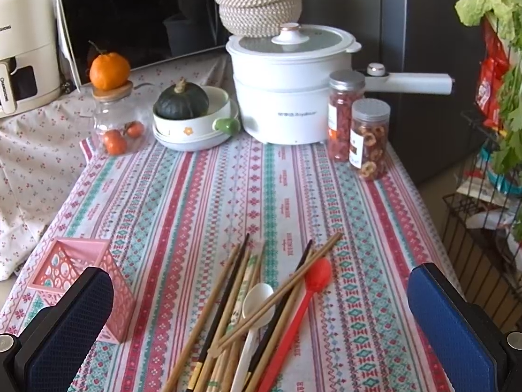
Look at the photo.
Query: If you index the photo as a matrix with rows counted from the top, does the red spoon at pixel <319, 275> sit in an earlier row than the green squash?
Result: no
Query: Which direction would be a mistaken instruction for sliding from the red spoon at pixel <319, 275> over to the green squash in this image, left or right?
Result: right
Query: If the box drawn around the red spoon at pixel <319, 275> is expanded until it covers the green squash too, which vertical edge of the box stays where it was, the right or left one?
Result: right
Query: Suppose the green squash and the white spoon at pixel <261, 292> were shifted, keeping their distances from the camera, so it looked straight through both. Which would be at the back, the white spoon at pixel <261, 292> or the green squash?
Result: the green squash
